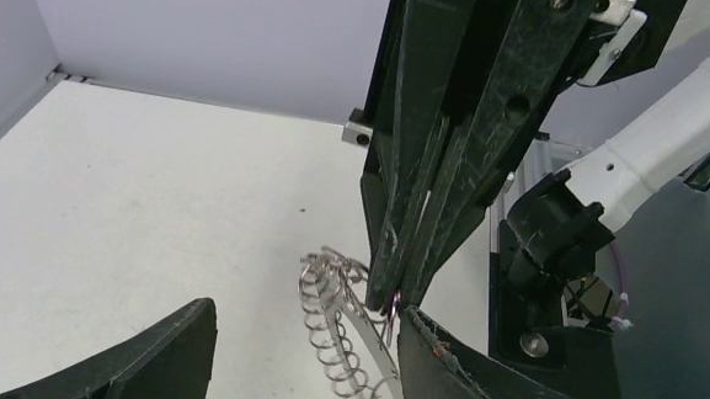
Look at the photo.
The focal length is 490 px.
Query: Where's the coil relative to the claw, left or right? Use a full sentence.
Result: With the gripper as reference, the coil sits to the right.
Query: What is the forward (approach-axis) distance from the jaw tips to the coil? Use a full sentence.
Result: Along the gripper's pointing direction, the coil lies ahead of the fingertips by 12.9cm.
